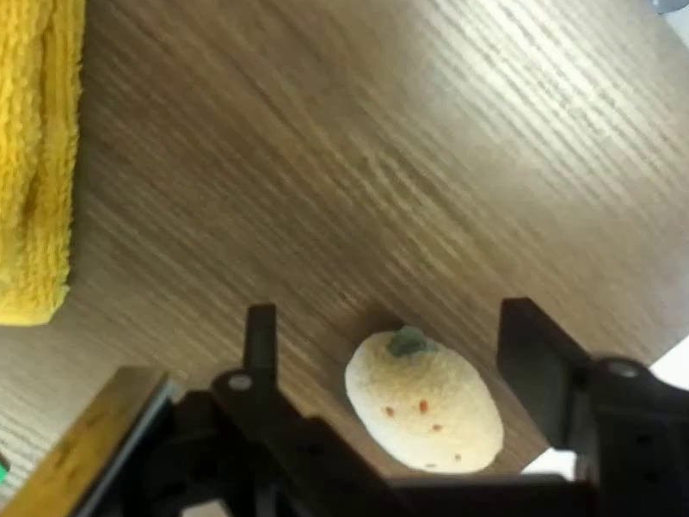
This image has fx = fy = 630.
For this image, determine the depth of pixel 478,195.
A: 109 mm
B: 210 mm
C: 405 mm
B
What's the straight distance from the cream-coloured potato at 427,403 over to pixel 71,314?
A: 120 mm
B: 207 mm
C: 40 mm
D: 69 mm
A
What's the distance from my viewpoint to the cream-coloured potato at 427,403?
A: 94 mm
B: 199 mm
B
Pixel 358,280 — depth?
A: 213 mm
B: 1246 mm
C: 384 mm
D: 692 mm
A
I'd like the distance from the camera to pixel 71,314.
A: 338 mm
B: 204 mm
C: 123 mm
B
